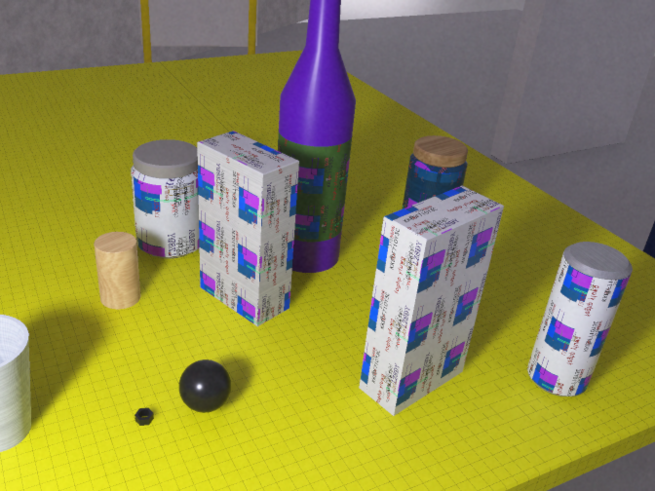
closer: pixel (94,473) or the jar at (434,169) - Pixel (94,473)
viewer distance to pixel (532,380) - 620 mm
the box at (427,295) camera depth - 518 mm
